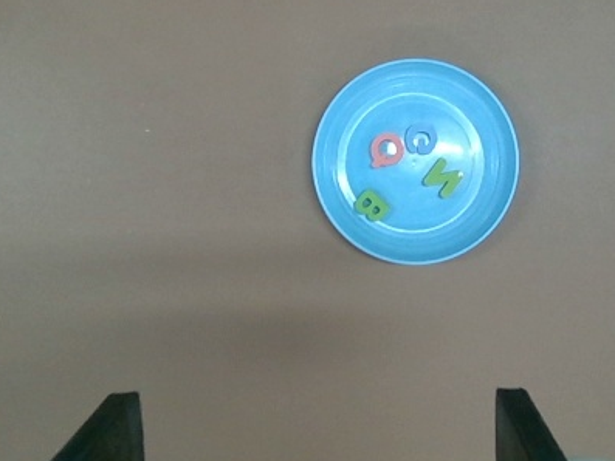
Give me the depth of the surface at (11, 368). Use millimetres. Reply in plain English.
Answer:
Depth: 665 millimetres.
Depth of the surface at (535, 180) from the viewer in millimetres? Reply in plain English.
Answer:
Roughly 572 millimetres from the viewpoint.
Let me know the depth of the surface at (470, 212). Use millimetres. Reply in plain English.
Answer:
It's 572 millimetres away.
Report the depth value at the surface at (445, 208). Use millimetres. Reply in plain English.
Answer:
Estimated at 580 millimetres.
